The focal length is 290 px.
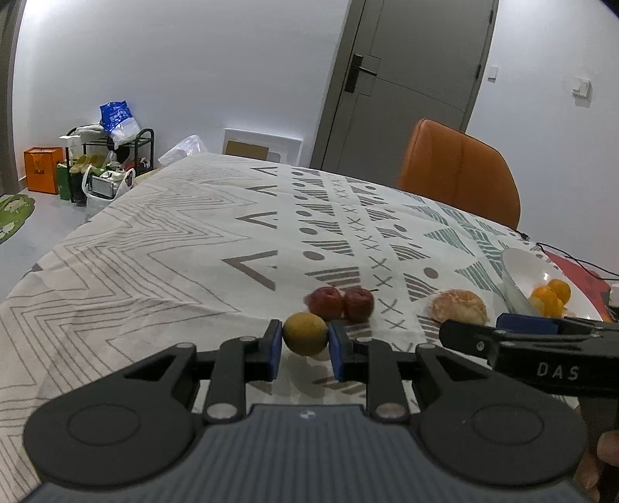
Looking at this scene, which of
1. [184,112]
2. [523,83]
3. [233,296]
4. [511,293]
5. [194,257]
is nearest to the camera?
[233,296]

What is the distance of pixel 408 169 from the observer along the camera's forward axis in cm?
64.8

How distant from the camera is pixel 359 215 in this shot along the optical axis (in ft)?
1.182

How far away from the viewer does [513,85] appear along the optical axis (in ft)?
3.324

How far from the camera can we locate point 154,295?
6.98 inches

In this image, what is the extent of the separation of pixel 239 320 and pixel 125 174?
149.9 cm

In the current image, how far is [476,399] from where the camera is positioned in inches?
2.23

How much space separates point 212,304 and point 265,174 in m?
0.277

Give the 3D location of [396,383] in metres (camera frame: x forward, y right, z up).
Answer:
(0.071, 0.025, -0.034)

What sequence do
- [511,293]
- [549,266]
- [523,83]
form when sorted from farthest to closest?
[523,83] > [549,266] > [511,293]

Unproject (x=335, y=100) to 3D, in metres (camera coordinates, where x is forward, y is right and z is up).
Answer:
(1.442, 0.160, 0.887)

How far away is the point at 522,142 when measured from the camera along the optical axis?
101.1 centimetres

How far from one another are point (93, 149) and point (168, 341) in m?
1.902

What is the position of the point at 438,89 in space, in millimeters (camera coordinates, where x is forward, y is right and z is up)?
(1368, 779, 1009)

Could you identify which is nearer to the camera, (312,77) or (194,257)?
(194,257)

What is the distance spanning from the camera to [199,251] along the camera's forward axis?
0.225 m

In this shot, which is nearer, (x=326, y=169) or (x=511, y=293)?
(x=511, y=293)

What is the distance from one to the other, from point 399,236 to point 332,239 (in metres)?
0.090

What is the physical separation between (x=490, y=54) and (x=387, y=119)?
34.18 inches

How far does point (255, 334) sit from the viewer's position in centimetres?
17.6

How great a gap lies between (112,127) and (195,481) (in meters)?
1.823

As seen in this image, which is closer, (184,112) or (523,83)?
(523,83)

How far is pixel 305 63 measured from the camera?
4.338ft
